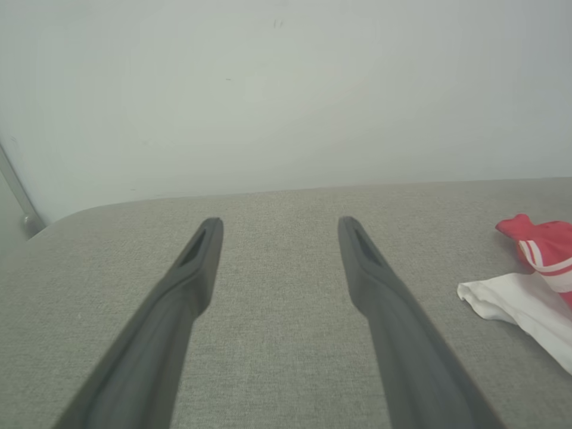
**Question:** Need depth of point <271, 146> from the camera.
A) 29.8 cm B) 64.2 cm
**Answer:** B

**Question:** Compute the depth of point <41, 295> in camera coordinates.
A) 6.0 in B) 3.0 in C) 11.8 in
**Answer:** C

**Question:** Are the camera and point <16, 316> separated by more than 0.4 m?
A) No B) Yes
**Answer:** A

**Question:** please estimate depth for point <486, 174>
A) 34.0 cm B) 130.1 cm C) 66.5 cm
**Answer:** C

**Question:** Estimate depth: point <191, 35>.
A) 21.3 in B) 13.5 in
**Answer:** A

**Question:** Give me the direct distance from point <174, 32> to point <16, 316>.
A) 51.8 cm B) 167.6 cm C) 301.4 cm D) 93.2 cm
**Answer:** A

